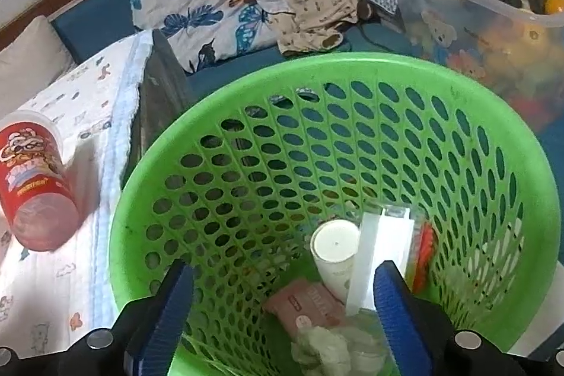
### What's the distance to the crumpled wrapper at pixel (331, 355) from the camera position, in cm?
Around 32.4 cm.

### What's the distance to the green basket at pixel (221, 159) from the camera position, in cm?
Around 30.8 cm.

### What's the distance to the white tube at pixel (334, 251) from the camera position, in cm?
Around 35.4 cm.

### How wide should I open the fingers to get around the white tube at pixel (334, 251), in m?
About 0.042 m, judging by the image.

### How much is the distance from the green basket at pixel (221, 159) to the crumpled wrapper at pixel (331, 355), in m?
Roughly 0.214 m.

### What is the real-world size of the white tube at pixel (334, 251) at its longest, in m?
About 0.072 m.

